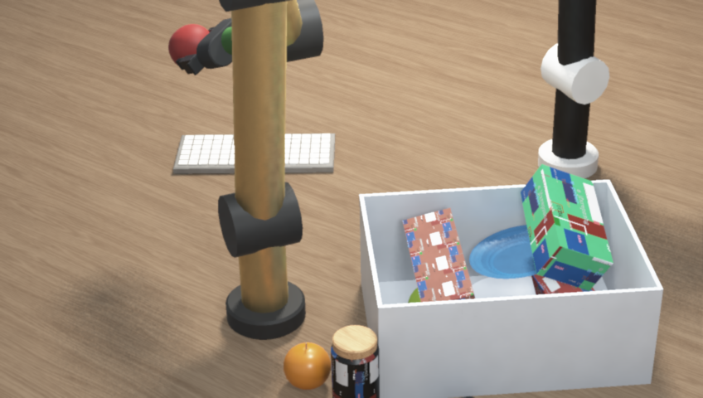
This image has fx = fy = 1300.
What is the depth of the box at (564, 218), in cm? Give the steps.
Physical span ≈ 19.1 cm
Opposite edges: (555, 168), (578, 287)
Apparent span = √((578 - 555)² + (287 - 168)²) = 121 px
Depth = focal length · physical span / apparent span = 1300 · 19.1 / 121 = 205.2 cm
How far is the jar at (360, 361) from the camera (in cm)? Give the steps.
Physical span ≈ 6.7 cm
Opposite edges: (331, 361), (379, 361)
Apparent span = 379 - 331 = 48 px
Depth = focal length · physical span / apparent span = 1300 · 6.7 / 48 = 181.5 cm
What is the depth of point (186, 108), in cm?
267.6
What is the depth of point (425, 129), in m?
2.578
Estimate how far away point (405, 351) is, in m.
1.839
